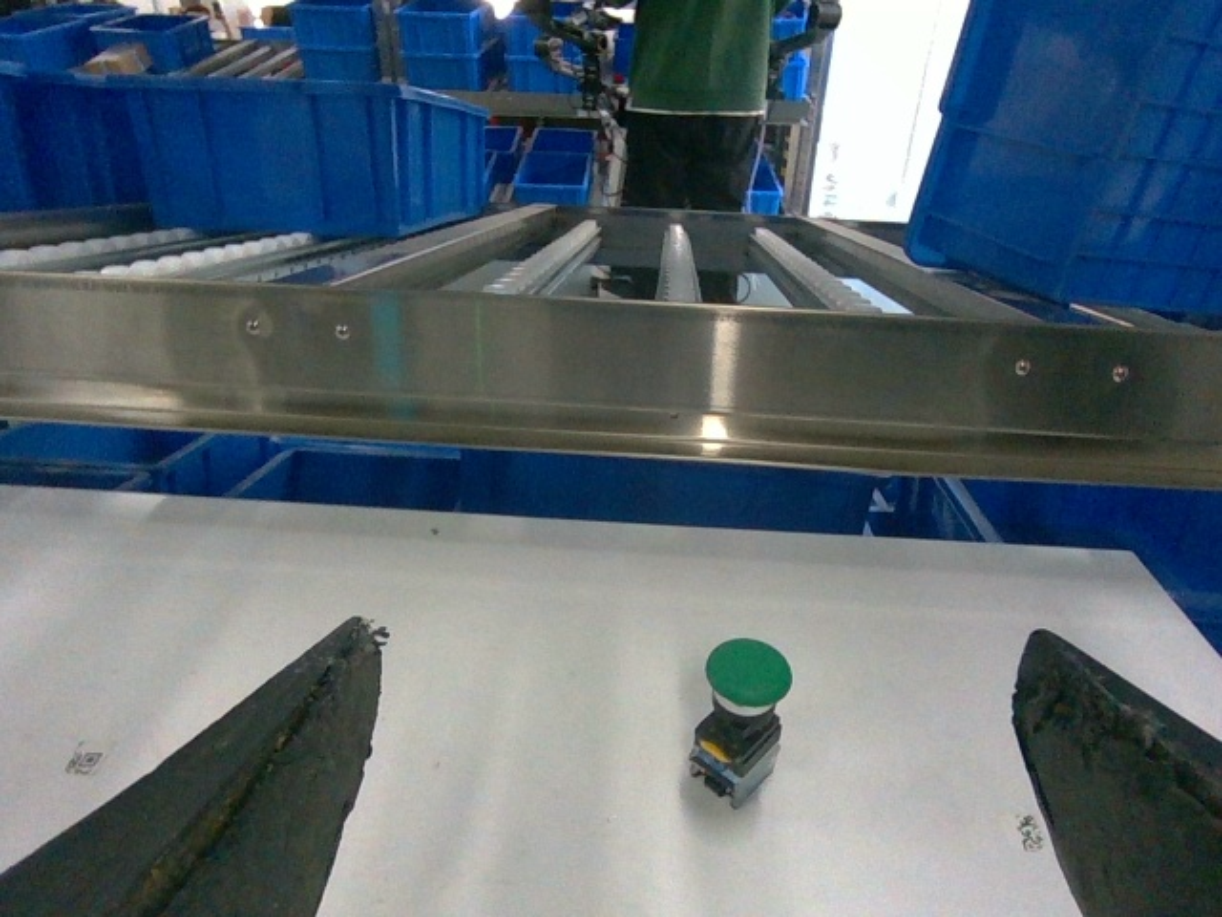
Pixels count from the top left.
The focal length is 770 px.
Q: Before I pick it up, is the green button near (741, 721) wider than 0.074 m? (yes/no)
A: No
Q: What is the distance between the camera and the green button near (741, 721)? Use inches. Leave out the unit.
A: 13.1
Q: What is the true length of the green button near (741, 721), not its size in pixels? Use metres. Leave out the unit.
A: 0.074
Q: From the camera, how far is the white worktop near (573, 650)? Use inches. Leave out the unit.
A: 17.7
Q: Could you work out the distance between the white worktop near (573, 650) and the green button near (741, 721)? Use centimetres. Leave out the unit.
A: 14.1
